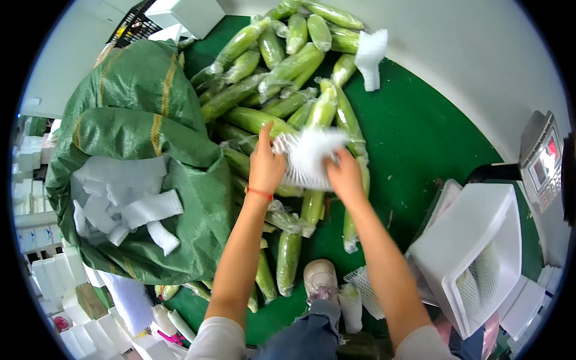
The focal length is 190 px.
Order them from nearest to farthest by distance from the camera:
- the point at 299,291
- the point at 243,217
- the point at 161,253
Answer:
the point at 243,217 < the point at 161,253 < the point at 299,291

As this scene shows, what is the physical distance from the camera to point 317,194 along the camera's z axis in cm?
45.4

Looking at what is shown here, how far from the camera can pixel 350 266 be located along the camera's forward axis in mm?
497

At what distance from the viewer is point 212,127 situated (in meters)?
0.511

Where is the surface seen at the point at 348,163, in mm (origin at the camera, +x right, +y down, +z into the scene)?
(101, -30, 332)

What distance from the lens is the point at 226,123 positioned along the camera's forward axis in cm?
45.9

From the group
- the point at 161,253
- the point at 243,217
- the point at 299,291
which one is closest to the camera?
the point at 243,217

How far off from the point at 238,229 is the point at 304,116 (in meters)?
0.309

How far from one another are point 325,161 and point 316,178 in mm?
36

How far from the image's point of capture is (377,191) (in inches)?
18.78

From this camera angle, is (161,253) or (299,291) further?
(299,291)

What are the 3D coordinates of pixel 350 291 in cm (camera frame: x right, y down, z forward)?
(15.5, 30.6, 42.7)

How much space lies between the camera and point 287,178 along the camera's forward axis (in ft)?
1.170

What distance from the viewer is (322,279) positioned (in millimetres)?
441

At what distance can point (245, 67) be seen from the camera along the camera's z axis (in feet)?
1.295

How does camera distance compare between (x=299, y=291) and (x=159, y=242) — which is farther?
(x=299, y=291)

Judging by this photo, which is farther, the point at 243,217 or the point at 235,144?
the point at 235,144

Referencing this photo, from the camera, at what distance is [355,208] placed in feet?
1.029

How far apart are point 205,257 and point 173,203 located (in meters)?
0.176

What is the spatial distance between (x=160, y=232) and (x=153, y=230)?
0.102 ft

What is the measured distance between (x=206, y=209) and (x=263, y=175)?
0.129m

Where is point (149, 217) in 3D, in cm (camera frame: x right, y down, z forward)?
(-40.7, 10.6, 39.4)

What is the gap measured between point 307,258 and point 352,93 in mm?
503
